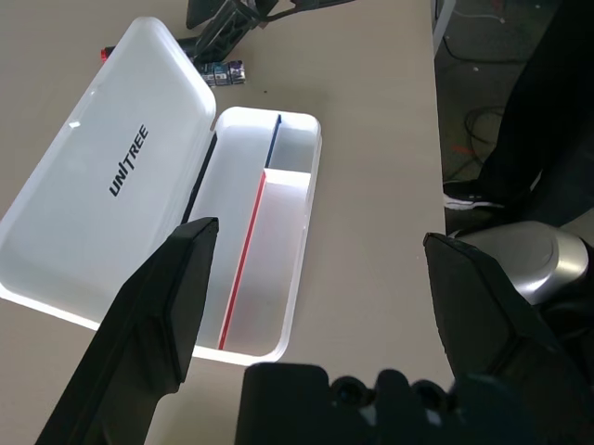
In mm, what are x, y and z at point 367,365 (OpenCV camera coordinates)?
(42, 85, 218)

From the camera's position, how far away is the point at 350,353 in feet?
0.73

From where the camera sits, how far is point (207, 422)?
0.668 ft

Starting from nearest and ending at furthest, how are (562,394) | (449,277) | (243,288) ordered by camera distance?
(562,394) < (449,277) < (243,288)

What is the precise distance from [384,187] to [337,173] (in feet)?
0.13

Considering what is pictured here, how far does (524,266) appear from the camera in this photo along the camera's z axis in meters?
0.39

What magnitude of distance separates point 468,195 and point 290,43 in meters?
1.10

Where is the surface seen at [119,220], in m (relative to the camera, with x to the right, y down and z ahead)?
(-0.106, -0.002, 0.218)

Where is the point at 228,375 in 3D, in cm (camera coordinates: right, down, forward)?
(-4.0, 9.0, 21.7)

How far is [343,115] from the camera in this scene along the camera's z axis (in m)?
0.33

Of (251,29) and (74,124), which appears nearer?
(74,124)

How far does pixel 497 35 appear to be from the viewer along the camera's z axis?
2035 millimetres

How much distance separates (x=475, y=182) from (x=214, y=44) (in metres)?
1.21

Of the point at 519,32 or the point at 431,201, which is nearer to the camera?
the point at 431,201

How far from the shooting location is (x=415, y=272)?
9.82 inches

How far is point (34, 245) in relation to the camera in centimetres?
16.9

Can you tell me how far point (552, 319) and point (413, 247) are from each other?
0.20 m

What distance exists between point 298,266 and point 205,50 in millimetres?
232

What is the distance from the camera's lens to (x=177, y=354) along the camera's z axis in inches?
3.26

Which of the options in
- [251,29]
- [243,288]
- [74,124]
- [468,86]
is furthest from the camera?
[468,86]

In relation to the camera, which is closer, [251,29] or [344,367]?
[344,367]

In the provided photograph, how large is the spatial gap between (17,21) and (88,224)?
14.76 inches

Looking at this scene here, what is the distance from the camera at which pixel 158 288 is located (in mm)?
82
